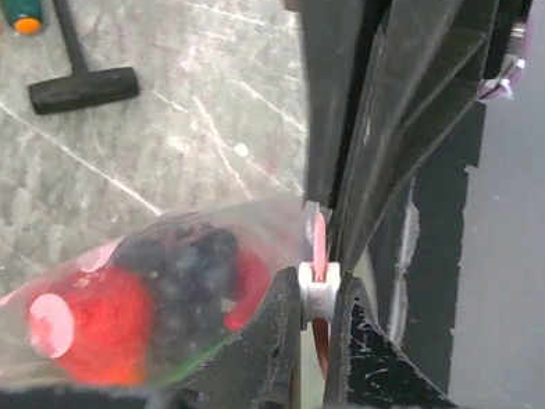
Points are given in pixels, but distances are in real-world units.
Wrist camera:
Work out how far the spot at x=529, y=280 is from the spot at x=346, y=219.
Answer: ~40.7 centimetres
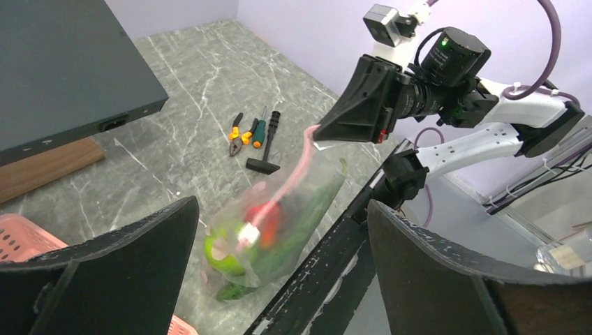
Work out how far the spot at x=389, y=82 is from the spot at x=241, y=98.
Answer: ~50.3 centimetres
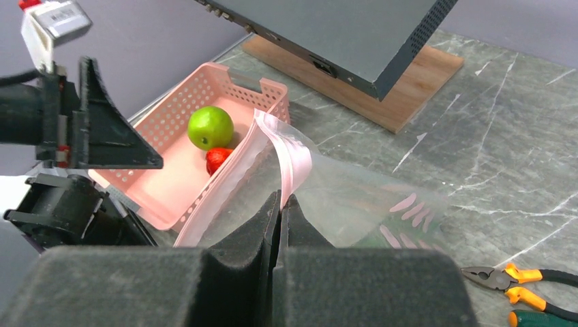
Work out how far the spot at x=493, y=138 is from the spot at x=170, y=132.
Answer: ~56.4 centimetres
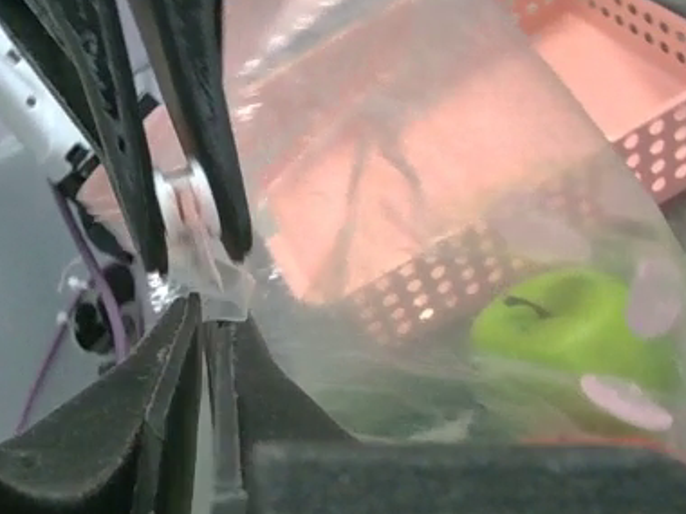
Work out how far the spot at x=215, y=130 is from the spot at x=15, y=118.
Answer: ~33.9 centimetres
